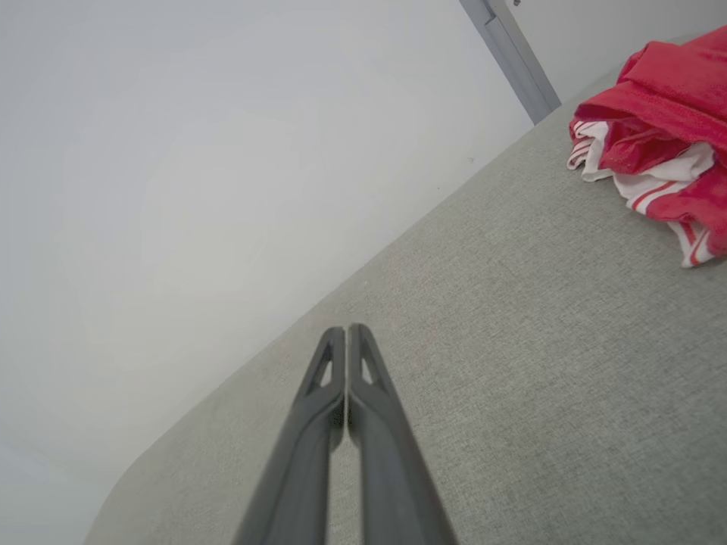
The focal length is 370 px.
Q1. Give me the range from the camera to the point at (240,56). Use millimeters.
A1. 456

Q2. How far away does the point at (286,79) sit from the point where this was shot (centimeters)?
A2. 47.6

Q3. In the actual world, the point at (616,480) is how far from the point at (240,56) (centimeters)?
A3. 53.4

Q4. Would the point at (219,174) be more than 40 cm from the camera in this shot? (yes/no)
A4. yes

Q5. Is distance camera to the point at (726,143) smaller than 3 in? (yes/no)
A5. no

